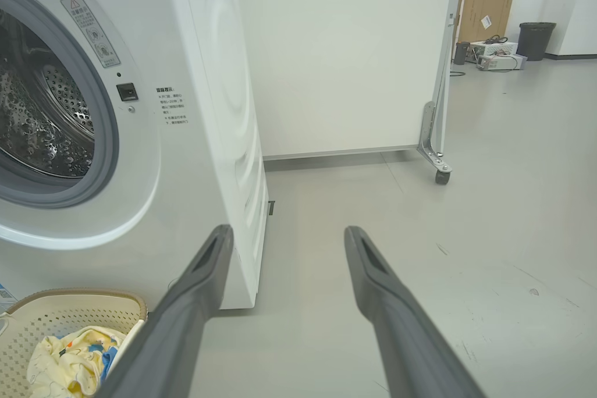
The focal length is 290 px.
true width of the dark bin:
0.8 feet
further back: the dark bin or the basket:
the dark bin
